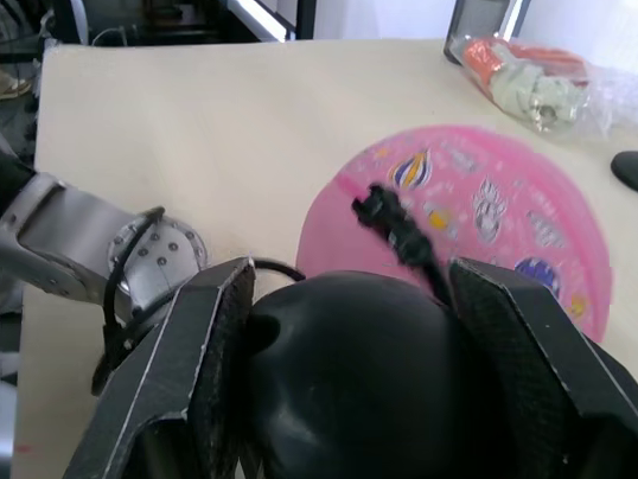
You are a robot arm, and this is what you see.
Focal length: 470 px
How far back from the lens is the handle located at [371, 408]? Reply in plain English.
Its depth is about 65 millimeters.
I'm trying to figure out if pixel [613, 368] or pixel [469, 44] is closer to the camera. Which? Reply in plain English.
Pixel [613, 368] is closer.
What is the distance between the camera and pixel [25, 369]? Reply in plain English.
That's 287 millimeters.
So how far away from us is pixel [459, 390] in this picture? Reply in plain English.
Roughly 69 millimeters from the viewpoint.
